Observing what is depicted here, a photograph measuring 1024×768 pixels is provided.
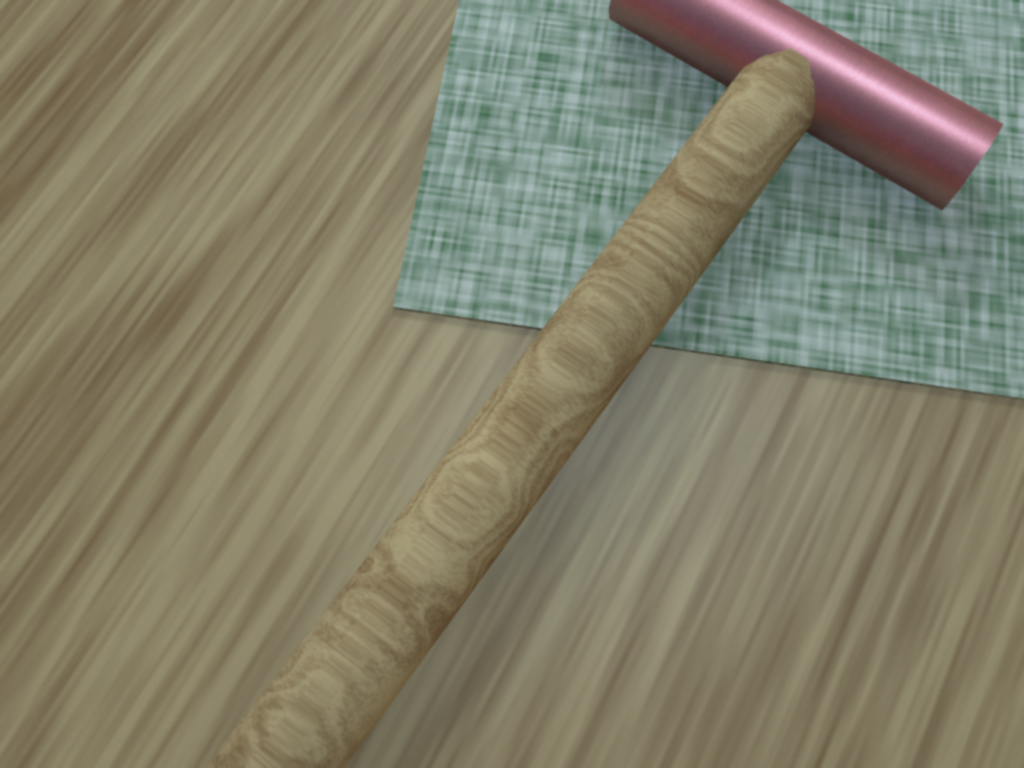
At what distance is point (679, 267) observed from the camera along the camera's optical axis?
25.2 cm

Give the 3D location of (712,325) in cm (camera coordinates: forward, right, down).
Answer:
(27.2, 5.4, -1.6)

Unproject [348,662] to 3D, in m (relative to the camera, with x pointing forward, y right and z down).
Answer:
(0.217, -0.035, 0.060)

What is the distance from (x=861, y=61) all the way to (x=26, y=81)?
241mm

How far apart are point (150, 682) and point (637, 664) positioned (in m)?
0.117

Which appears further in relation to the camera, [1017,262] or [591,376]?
[1017,262]

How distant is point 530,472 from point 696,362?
6.3cm

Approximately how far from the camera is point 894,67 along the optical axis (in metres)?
0.271

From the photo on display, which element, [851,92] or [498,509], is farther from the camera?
[851,92]

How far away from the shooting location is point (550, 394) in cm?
23.8

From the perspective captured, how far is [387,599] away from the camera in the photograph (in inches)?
8.73

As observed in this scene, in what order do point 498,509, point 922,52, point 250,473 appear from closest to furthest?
point 498,509 < point 250,473 < point 922,52

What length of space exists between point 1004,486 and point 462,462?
0.141 metres

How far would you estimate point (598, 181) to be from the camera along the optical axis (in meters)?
0.287

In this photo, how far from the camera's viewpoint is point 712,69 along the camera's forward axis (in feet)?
0.935

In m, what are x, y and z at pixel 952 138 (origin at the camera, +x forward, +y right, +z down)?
(0.262, 0.115, -0.064)

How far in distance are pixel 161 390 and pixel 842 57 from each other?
0.203 meters

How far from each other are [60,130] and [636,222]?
0.172 m

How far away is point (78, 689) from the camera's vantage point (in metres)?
0.241

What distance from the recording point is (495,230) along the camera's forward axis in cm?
28.2

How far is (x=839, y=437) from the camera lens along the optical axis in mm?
263

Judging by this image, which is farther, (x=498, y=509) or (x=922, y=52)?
(x=922, y=52)

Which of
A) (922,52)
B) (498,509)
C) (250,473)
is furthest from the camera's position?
(922,52)
